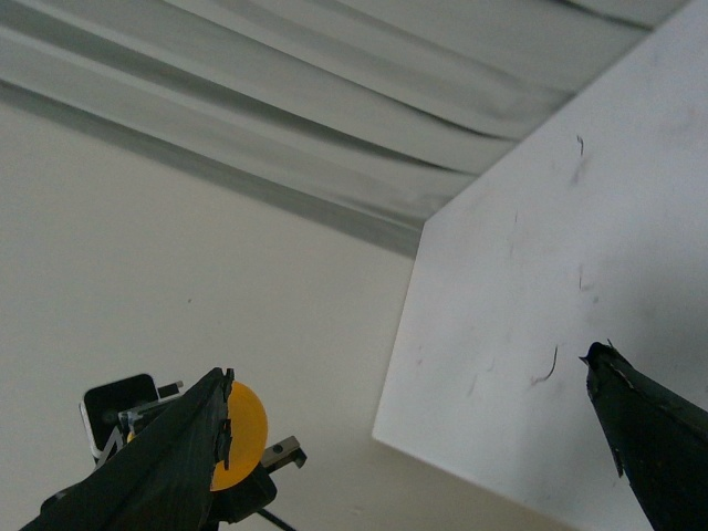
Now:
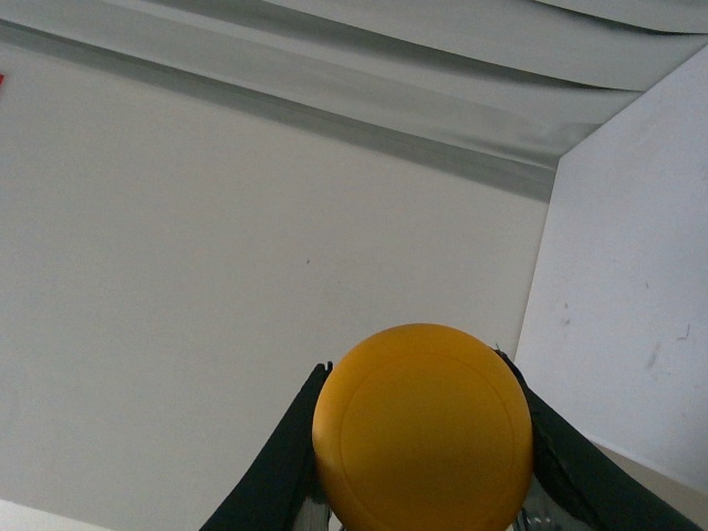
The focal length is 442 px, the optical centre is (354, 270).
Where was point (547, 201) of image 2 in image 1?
[413, 258]
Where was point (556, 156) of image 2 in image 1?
[422, 220]
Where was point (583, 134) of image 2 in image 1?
[440, 204]
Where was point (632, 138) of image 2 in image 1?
[471, 211]
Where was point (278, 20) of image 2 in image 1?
[176, 79]
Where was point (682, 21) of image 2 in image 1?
[494, 129]
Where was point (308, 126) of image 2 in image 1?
[202, 172]
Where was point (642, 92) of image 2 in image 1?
[478, 175]
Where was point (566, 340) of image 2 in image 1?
[419, 377]
